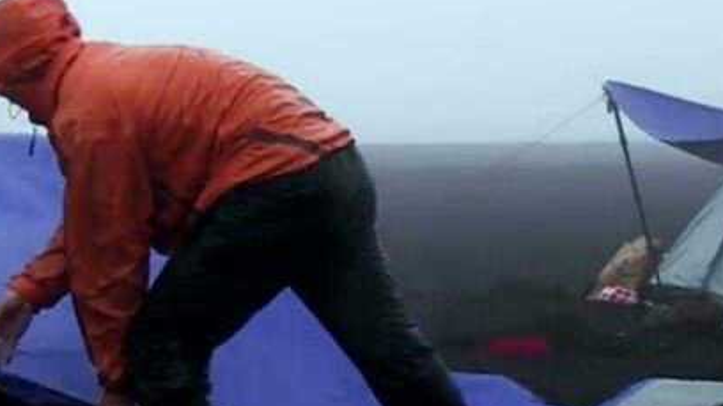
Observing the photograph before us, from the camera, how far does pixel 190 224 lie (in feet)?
14.3

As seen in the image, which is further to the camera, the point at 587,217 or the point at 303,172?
the point at 587,217

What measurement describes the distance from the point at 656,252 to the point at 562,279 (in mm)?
2075

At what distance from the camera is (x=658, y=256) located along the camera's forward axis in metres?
11.3

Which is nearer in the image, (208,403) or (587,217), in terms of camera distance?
(208,403)

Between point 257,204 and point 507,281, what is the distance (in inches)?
347

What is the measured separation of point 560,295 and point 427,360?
705 cm

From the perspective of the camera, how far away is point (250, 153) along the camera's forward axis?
4320 mm

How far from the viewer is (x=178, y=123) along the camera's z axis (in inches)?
170

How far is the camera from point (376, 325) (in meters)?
4.48

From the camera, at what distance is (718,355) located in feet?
30.0

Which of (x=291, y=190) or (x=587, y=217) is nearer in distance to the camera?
(x=291, y=190)

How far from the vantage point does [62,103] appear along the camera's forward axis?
429cm

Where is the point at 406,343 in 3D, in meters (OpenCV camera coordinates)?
(0.11, 0.33, 4.50)

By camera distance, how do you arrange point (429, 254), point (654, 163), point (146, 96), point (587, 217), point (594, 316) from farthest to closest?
point (654, 163), point (587, 217), point (429, 254), point (594, 316), point (146, 96)

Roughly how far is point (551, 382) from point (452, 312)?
9.56ft

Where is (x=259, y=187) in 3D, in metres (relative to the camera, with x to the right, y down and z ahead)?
(-0.23, -0.04, 4.28)

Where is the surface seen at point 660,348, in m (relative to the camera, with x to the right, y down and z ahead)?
(1.48, 0.72, 9.35)

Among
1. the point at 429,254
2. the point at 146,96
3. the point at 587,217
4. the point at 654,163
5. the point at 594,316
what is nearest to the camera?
the point at 146,96

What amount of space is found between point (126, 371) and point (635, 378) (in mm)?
4282

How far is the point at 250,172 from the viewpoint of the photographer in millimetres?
4290

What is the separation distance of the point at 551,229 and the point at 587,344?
13.2 metres

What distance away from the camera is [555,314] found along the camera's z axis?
1027cm
